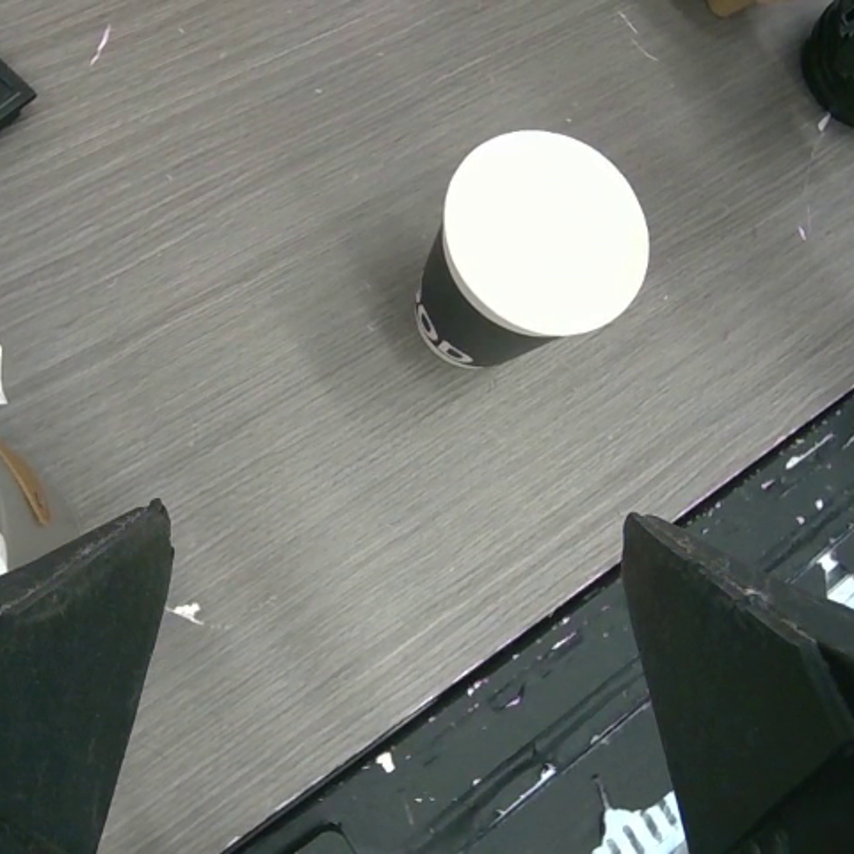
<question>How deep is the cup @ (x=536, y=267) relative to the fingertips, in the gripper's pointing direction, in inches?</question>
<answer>About 6.5 in, forward only.</answer>
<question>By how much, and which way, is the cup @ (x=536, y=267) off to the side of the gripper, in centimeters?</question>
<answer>It comes to 5.4 cm right.</answer>
